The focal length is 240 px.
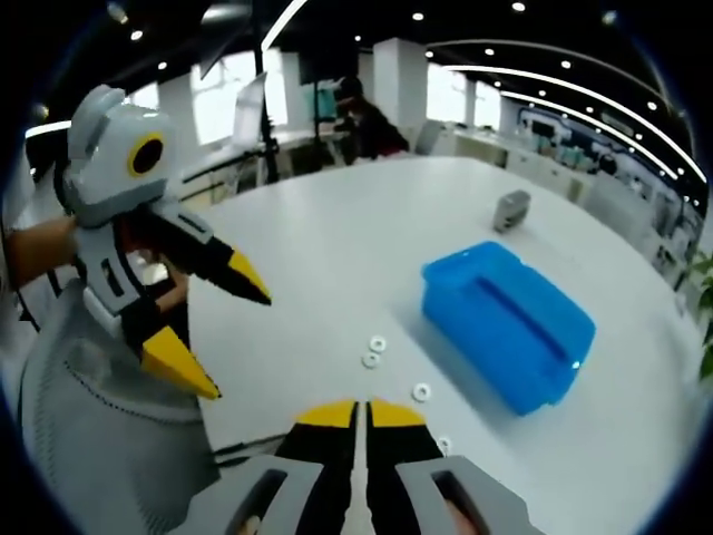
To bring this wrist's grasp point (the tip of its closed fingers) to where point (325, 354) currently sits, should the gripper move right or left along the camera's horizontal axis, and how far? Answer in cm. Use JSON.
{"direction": "left", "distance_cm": 3.5}

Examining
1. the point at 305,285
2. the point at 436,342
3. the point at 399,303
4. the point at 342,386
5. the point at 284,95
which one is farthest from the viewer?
the point at 284,95

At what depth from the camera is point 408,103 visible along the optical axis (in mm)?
2798

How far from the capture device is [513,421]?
0.476 feet

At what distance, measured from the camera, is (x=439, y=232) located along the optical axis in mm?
369

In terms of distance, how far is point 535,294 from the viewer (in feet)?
0.688

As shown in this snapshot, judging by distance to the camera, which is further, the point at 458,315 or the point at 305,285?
the point at 305,285

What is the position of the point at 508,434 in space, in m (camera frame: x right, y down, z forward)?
(0.124, 0.125, 0.138)

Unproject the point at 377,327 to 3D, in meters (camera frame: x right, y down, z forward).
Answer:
(0.017, 0.043, 0.232)

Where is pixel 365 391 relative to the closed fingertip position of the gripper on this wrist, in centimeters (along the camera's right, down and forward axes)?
(0.1, 2.7, 5.6)

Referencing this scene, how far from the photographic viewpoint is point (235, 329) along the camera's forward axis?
230mm

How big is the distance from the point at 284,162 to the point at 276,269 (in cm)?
234.0

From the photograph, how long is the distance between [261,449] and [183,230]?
6.90 inches

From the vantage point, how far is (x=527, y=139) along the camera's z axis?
298.5 centimetres

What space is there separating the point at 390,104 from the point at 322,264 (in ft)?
12.085

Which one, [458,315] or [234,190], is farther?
[234,190]

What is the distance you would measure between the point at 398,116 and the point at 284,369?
148.52 inches

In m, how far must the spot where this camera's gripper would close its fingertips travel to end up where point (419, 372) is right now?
0.084

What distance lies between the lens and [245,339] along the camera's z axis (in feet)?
0.722

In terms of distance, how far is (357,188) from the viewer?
0.529 metres

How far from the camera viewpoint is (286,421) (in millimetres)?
160

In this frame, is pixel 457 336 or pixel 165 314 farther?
pixel 165 314

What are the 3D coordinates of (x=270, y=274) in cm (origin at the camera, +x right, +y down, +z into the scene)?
(-11.9, -1.2, 29.7)

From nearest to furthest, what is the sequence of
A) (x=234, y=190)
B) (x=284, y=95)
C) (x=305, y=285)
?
1. (x=305, y=285)
2. (x=234, y=190)
3. (x=284, y=95)

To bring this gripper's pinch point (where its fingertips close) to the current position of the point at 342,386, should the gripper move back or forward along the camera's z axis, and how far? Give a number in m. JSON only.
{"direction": "forward", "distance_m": 0.060}

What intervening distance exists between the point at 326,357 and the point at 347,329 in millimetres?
37

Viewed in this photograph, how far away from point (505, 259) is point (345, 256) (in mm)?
207
